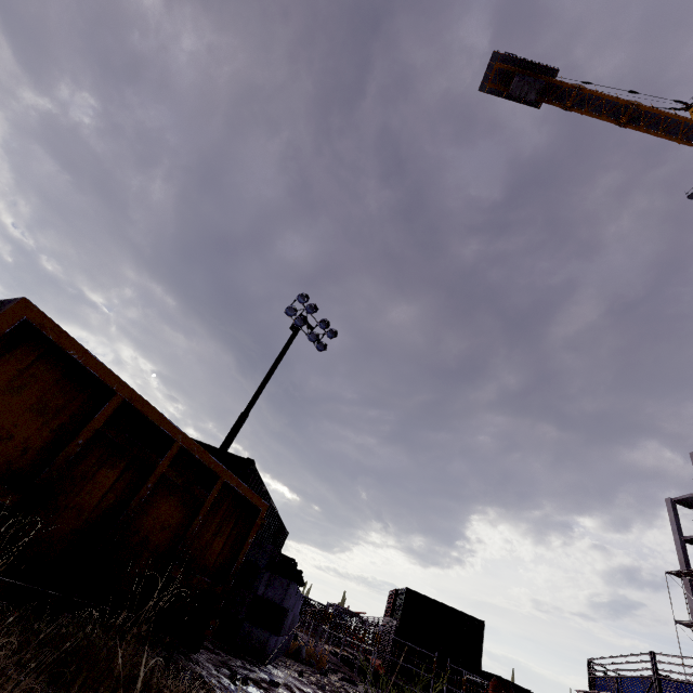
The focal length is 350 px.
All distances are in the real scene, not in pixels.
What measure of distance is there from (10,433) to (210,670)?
11586mm

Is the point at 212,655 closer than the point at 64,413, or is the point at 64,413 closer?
the point at 64,413

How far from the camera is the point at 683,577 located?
33344 millimetres

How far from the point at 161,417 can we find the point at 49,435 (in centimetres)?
86

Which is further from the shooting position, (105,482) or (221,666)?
(221,666)

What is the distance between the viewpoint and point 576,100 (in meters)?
34.4

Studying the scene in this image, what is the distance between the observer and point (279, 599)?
19.6 feet

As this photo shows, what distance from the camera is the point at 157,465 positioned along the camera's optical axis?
3.35m

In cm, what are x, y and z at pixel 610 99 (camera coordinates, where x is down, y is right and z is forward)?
(-2390, 2547, 3347)

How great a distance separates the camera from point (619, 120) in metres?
34.8

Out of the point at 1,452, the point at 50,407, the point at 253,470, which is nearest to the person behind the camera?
the point at 1,452

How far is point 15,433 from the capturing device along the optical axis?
2.47 m

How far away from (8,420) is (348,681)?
825 centimetres

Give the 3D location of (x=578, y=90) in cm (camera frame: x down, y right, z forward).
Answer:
(-2487, 2256, 3366)

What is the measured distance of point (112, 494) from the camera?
9.96ft

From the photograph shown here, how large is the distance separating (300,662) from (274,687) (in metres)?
3.39

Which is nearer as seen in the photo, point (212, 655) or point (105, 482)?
point (105, 482)

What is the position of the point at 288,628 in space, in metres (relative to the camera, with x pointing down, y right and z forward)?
(5.60, -1.15, 6.88)

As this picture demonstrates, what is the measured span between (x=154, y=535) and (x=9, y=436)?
5.29 feet

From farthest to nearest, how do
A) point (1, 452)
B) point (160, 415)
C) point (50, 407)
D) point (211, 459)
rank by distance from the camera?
point (211, 459), point (160, 415), point (50, 407), point (1, 452)

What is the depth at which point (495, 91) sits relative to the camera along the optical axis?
36.5m

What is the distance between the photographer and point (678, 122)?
1304 inches

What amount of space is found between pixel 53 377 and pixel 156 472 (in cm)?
126
